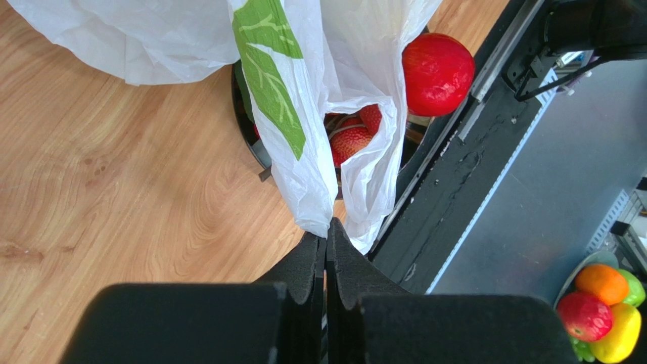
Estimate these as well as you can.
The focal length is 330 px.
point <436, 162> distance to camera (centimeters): 43.0
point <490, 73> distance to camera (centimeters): 43.0
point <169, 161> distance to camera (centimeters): 29.4
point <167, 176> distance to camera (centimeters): 29.6
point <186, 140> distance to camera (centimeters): 29.5
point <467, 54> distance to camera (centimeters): 29.6
